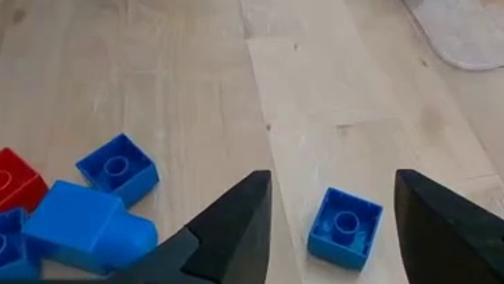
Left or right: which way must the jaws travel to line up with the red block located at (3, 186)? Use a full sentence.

Horizontally, the red block located at (3, 186) is offset from the gripper to the left.

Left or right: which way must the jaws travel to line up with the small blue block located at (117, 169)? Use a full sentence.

Horizontally, the small blue block located at (117, 169) is offset from the gripper to the left.

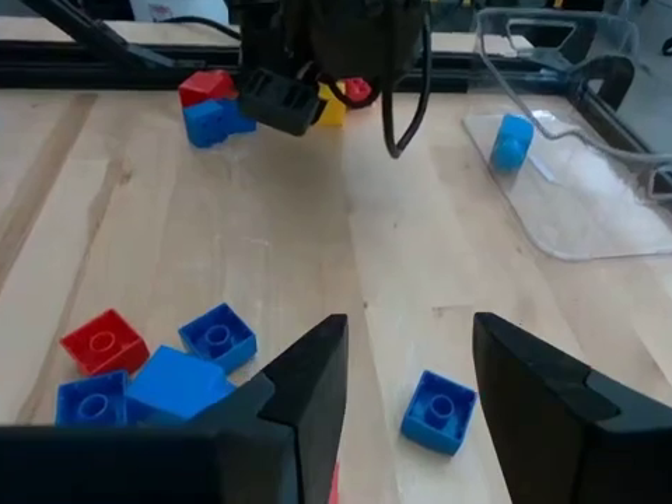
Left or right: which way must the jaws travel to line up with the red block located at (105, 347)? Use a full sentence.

Horizontally, the red block located at (105, 347) is offset from the gripper to the left.

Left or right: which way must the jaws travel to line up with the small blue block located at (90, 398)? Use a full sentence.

Horizontally, the small blue block located at (90, 398) is offset from the gripper to the left.

